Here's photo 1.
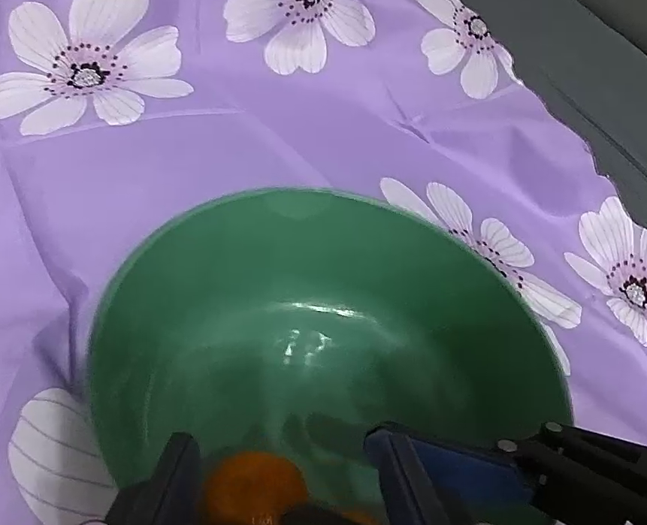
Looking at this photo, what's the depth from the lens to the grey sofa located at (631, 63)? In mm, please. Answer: 601
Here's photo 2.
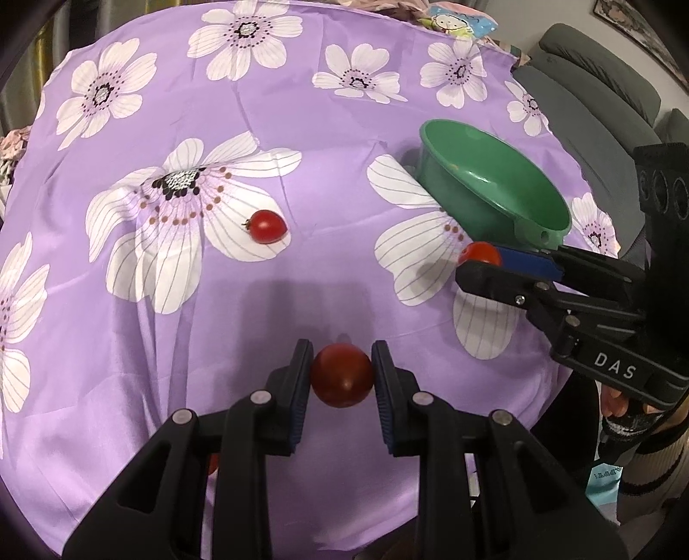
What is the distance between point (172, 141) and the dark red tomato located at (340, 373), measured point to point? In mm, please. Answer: 368
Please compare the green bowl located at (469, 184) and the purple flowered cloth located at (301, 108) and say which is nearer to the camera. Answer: green bowl
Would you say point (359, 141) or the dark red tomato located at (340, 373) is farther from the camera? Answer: point (359, 141)
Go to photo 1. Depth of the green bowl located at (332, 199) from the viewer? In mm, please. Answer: 253
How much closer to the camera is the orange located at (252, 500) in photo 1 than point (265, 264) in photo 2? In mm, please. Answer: 48
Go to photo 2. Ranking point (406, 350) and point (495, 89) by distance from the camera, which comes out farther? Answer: point (495, 89)
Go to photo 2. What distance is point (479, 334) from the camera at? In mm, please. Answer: 186
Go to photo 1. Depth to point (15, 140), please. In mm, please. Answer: 332
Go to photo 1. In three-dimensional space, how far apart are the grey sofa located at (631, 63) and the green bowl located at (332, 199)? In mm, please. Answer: 699
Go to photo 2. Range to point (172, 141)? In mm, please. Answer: 266
